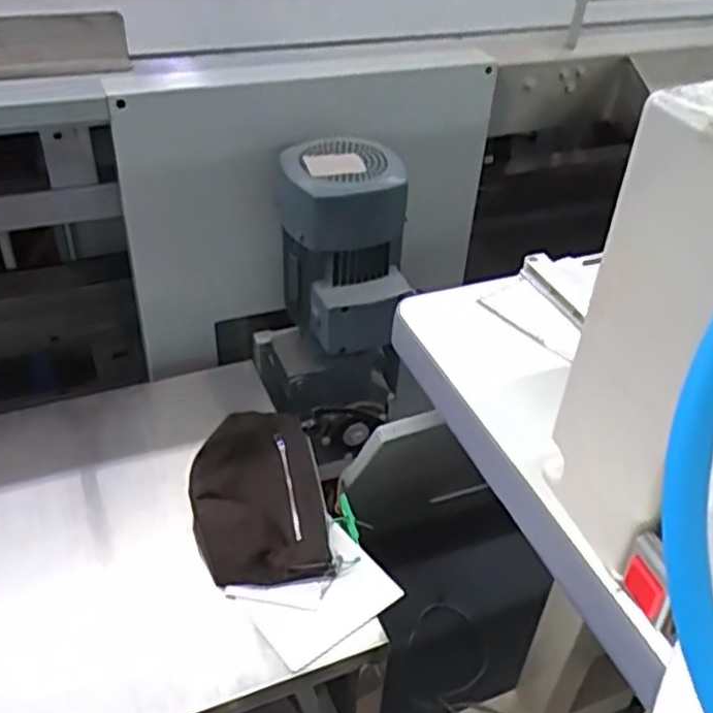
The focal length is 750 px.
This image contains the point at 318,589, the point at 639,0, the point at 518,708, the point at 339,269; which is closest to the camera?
the point at 318,589

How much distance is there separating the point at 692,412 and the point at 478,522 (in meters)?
1.257

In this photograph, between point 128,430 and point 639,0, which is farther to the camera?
point 639,0

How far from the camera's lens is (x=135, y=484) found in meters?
0.902

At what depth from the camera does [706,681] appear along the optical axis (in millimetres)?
145

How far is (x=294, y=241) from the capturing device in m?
0.944

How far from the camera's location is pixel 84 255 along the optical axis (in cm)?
150.2

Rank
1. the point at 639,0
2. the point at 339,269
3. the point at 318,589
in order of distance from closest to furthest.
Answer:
the point at 318,589, the point at 339,269, the point at 639,0

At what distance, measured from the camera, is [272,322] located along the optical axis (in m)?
1.137

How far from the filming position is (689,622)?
0.146 m

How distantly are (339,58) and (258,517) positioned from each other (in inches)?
26.32

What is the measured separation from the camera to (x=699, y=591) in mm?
145

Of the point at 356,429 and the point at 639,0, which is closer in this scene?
the point at 356,429

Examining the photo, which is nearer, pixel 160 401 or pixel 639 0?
pixel 160 401

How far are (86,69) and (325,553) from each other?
2.186 feet

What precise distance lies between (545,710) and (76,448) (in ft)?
2.322

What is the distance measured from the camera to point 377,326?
0.942 metres

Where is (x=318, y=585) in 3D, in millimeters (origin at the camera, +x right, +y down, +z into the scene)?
(-38, 231, 756)

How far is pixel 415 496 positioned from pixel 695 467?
1071mm

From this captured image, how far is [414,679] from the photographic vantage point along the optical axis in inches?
45.36

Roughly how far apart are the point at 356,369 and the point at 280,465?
0.229 metres

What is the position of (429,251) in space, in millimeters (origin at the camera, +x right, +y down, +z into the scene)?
(118, -170, 1209)

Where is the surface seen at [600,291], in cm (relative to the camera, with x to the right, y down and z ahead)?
(6.4, -1.7, 19.6)
